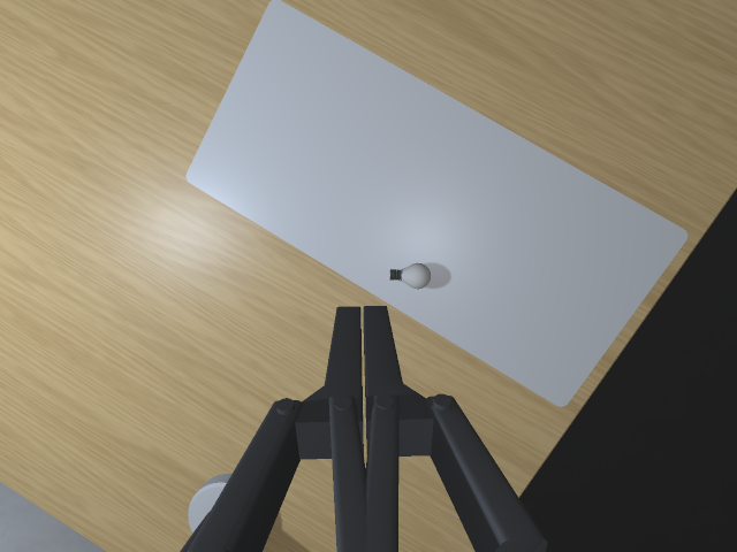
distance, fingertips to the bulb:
10 inches
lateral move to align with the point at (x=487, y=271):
right: 5 inches
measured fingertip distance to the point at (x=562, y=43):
14 inches
